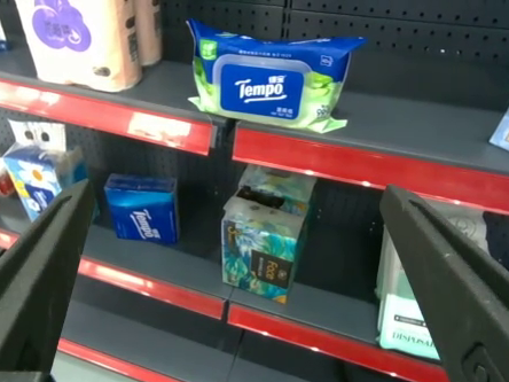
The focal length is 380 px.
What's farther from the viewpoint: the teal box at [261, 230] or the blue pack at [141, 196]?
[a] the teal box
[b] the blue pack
[b] the blue pack

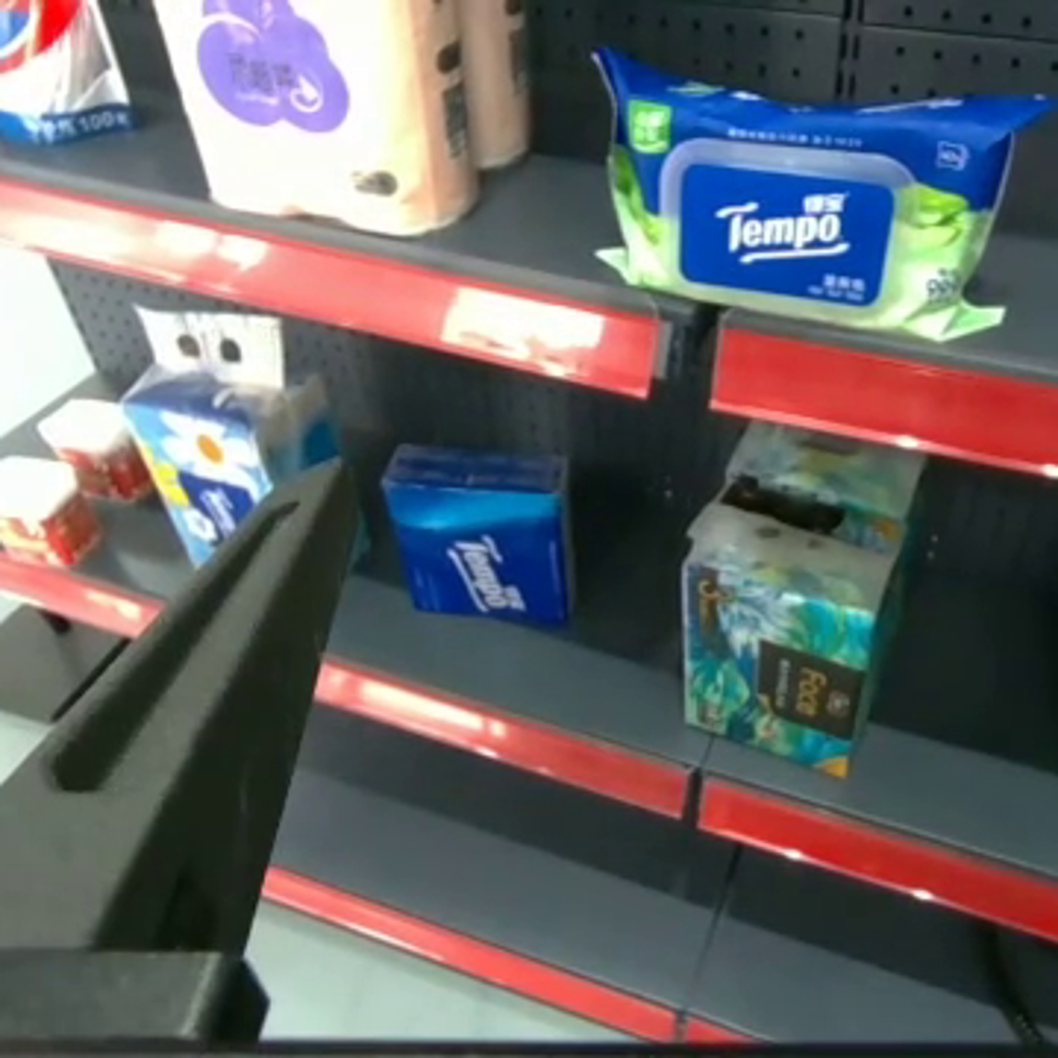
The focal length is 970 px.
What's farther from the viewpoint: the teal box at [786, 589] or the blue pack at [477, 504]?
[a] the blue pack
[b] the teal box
[a] the blue pack

